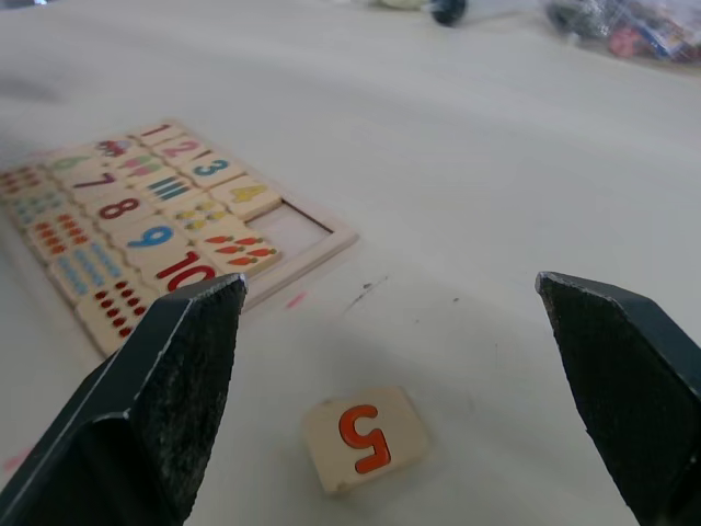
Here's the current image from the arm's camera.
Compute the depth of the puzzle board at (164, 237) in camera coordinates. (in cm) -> 21.0cm
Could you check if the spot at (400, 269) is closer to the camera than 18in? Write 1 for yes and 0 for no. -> 1
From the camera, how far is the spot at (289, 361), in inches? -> 6.3in
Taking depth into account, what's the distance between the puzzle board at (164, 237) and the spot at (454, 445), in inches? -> 6.3in
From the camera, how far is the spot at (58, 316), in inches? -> 6.9in
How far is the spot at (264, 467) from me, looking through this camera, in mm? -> 130mm
